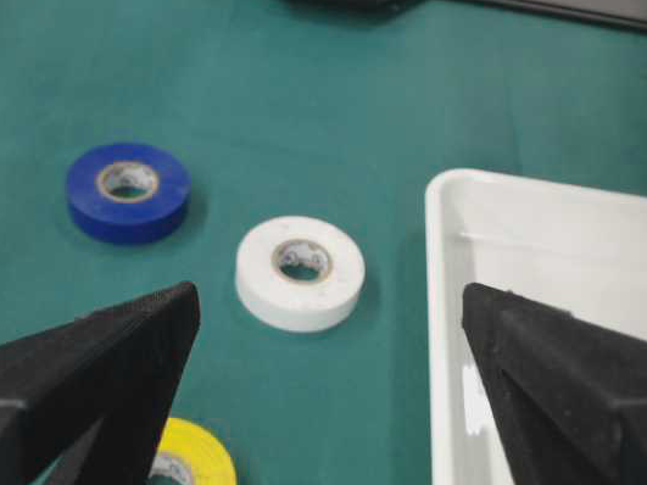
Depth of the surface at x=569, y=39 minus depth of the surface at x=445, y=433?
37.7 centimetres
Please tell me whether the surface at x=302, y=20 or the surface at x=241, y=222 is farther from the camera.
The surface at x=302, y=20
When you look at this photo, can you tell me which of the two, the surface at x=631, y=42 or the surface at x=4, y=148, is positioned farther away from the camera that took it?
The surface at x=631, y=42
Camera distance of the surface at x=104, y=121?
55.1 centimetres
